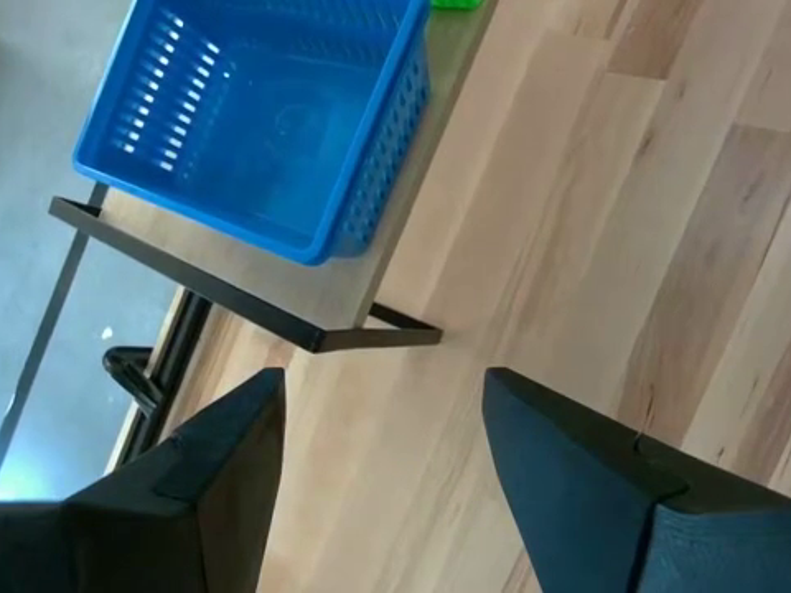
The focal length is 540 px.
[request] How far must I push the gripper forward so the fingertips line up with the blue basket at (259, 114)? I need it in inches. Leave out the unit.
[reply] 8.0
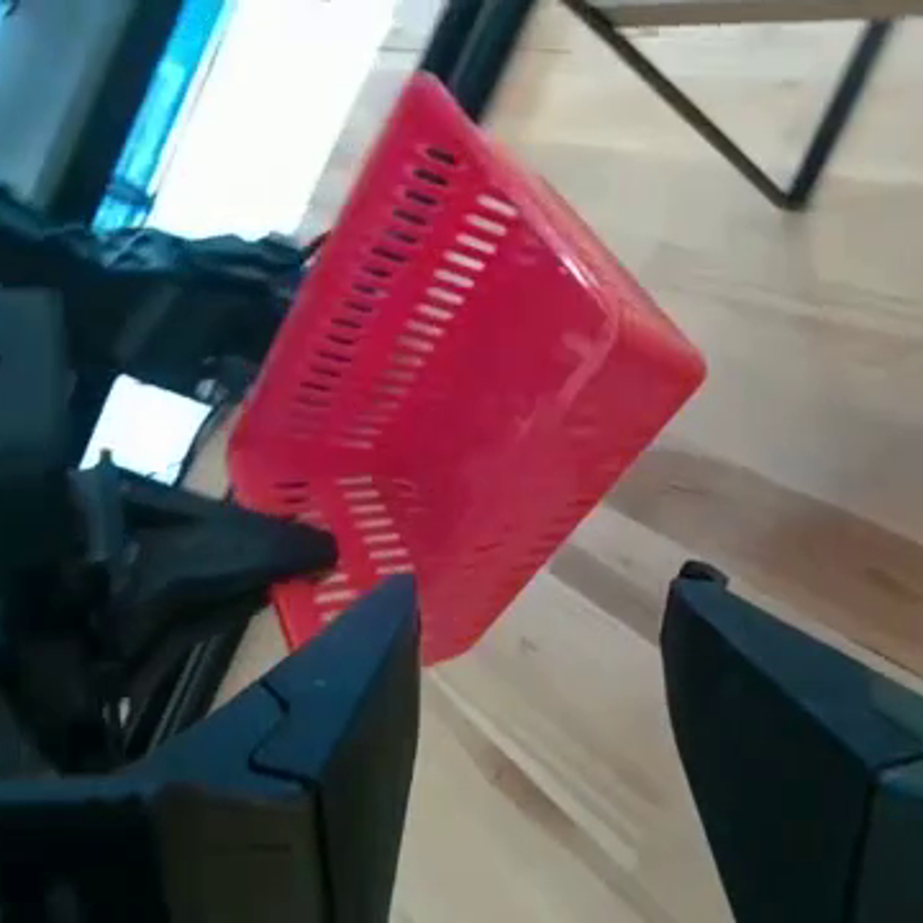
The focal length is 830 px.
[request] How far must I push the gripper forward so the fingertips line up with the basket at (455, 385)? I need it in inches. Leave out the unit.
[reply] 7.2
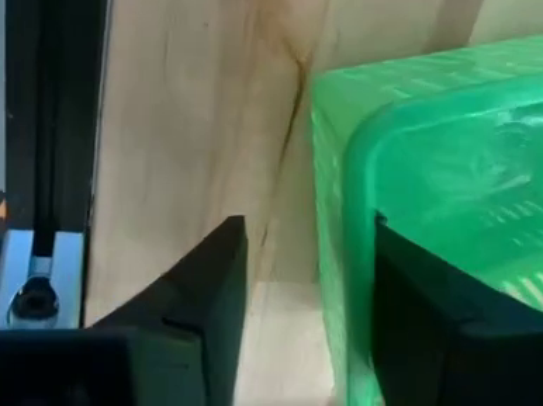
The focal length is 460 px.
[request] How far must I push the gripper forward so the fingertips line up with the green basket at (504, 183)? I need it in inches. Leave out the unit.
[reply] 1.6
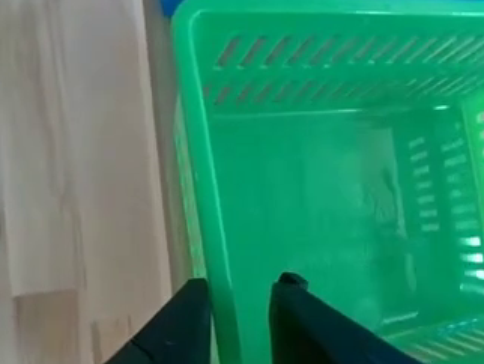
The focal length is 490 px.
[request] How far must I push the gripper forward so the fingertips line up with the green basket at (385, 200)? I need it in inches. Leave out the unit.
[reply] 3.2
